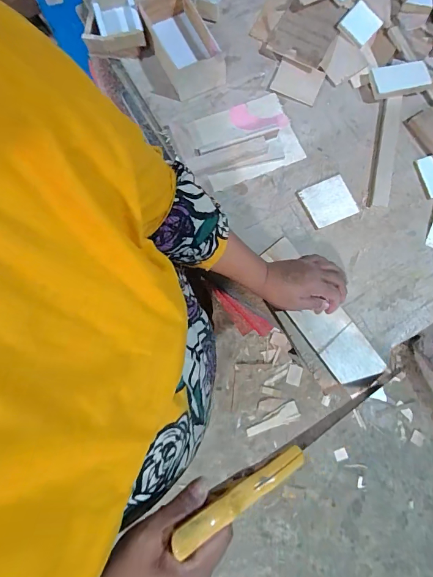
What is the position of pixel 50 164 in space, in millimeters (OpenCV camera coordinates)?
(-81, -63, 175)

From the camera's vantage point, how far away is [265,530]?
114.5 cm

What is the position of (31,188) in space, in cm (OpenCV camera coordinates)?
(-8.8, -5.0, 17.3)

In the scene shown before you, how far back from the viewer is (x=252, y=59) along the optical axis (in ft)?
1.907

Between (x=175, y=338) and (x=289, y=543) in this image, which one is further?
(x=289, y=543)

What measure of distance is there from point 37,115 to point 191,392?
0.277 metres

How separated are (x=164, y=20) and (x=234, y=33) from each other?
12.7cm

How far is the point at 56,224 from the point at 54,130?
0.047m

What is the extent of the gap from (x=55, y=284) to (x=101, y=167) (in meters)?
0.070

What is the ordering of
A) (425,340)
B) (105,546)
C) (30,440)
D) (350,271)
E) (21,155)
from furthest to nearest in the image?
(425,340)
(350,271)
(105,546)
(30,440)
(21,155)

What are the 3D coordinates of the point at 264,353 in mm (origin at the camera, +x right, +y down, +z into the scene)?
(179, 212, 1215)

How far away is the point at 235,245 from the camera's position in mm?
462

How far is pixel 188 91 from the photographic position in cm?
55.1

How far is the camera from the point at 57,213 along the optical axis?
0.185 m

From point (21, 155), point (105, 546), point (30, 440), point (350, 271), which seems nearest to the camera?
point (21, 155)

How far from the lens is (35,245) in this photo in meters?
0.183

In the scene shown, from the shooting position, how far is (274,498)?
1.146 m

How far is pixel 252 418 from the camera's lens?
1.205 meters

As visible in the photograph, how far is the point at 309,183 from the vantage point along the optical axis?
54.9 centimetres

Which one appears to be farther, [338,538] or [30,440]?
[338,538]

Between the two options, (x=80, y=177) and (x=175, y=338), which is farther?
(x=175, y=338)

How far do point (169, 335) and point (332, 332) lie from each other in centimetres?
33.5

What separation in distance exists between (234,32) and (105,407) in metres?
0.665
